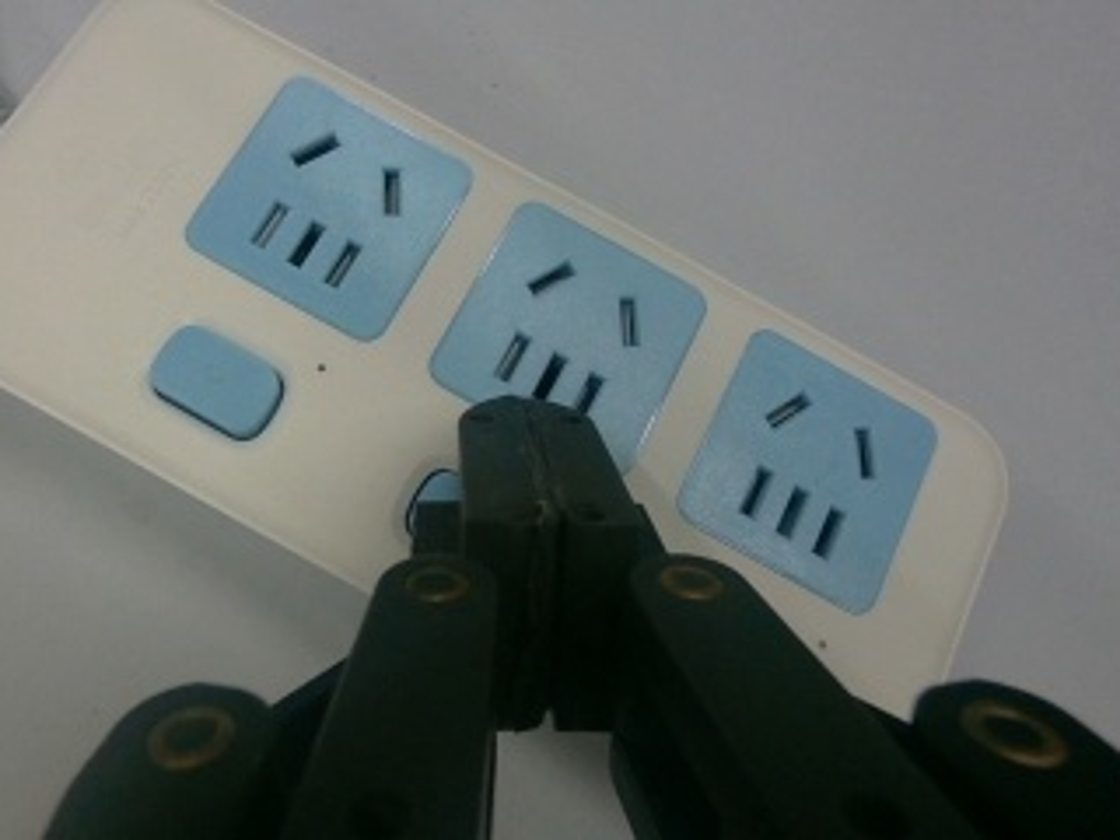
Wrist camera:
How wide does the hand have to open to take the blue button in cm?
1.2 cm
What would the blue button measure tip to tip in cm?
1.9 cm
